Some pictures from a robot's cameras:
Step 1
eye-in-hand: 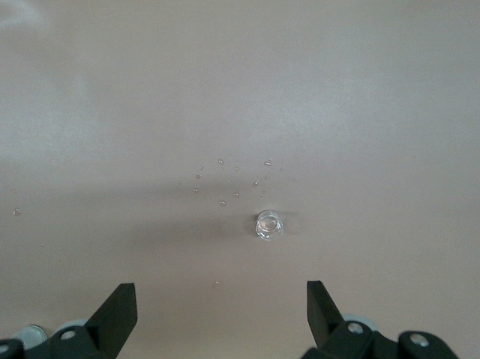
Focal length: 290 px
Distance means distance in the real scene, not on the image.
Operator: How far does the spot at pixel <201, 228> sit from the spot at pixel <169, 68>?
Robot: 13.3 inches
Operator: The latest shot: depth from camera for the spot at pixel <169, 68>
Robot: 23.0 inches
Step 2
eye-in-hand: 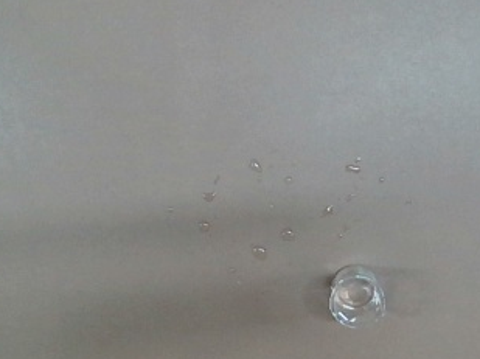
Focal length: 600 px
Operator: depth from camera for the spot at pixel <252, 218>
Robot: 24.0 inches
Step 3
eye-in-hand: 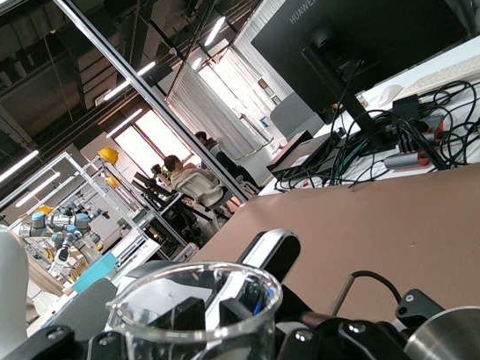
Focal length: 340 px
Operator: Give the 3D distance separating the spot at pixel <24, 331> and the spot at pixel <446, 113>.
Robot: 35.2 inches
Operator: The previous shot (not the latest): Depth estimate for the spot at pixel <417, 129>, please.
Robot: 22.7 inches
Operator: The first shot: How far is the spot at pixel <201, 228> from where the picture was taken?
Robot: 24.5 inches
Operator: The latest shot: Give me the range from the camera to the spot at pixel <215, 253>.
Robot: 45.7 inches
